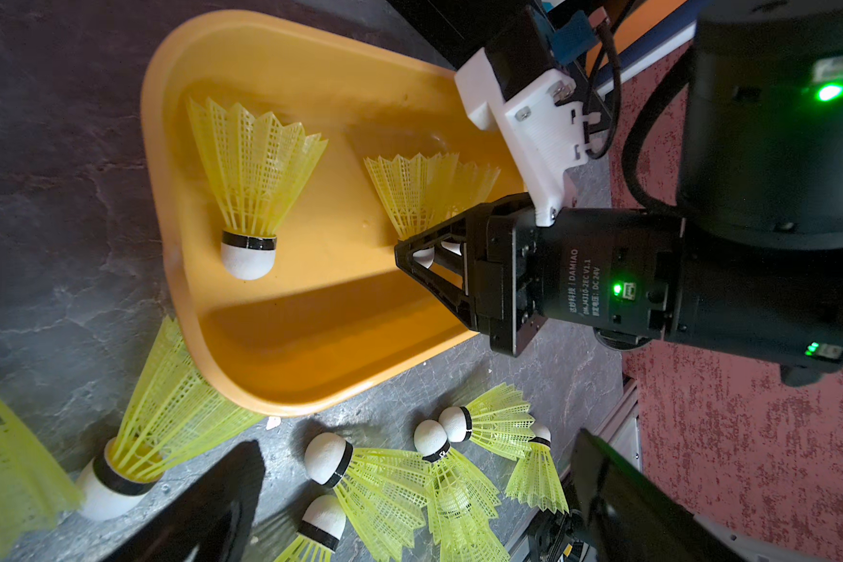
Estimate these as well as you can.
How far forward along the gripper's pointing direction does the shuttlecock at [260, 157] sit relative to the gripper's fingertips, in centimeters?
The shuttlecock at [260, 157]: 9.3 cm.
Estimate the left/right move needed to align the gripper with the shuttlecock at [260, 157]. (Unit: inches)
2.8 in left to line up with the shuttlecock at [260, 157].
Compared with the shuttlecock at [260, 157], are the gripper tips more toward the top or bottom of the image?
The gripper tips are closer to the bottom edge than the shuttlecock at [260, 157].
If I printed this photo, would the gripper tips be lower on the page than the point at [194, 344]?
Yes.
